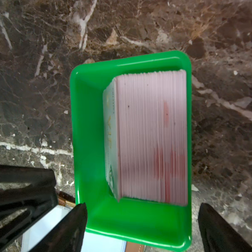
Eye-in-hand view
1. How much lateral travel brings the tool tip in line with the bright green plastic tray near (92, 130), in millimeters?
45 mm to the left
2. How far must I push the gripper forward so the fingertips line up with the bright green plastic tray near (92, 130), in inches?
2.3 in
